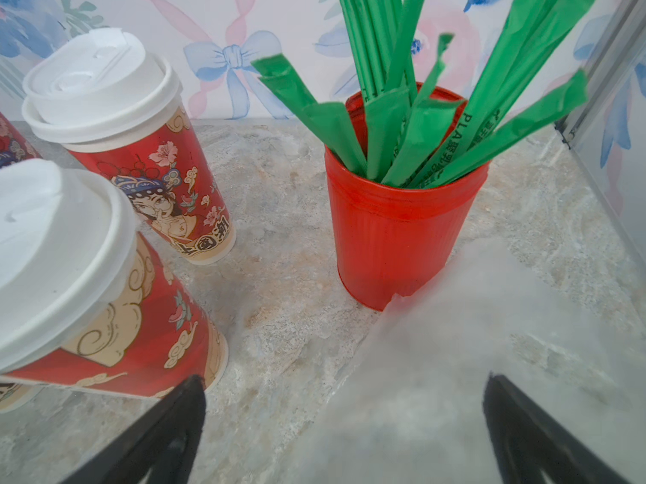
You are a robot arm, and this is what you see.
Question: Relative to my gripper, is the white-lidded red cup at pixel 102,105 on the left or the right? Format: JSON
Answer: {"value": "left"}

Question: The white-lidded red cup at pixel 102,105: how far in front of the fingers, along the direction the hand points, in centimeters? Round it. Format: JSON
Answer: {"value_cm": 11}

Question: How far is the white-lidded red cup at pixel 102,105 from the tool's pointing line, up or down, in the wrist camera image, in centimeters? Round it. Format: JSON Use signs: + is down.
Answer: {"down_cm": -7}

